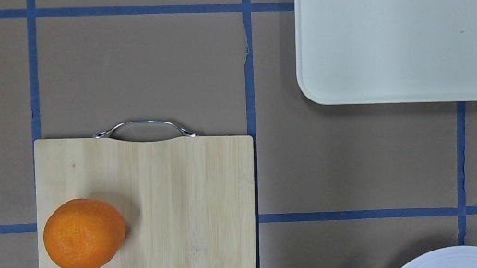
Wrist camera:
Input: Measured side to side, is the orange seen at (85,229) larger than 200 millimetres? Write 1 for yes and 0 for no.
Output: 0
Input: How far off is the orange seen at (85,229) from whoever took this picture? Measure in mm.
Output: Somewhere near 412 millimetres.
